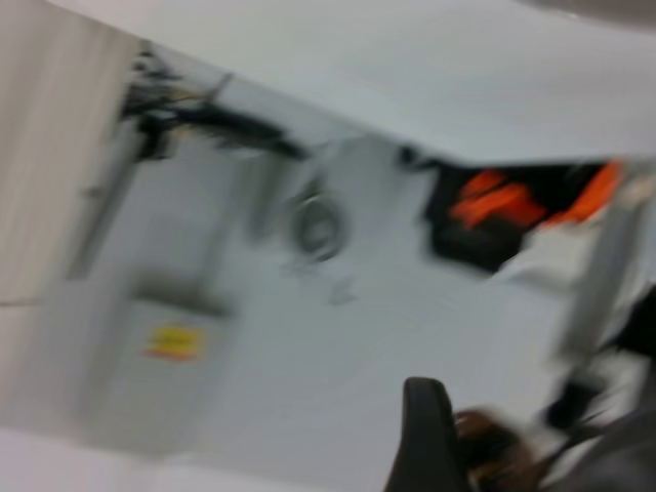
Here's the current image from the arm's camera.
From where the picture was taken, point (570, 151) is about 0.58 metres away.
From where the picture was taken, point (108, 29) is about 0.61 metres away.
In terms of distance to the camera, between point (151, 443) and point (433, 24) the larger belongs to point (151, 443).
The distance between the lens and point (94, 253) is 2.16 metres.
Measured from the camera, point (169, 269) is 2.25 metres away.
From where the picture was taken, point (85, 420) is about 2.19 metres away.
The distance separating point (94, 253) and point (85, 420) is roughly 0.58 metres.
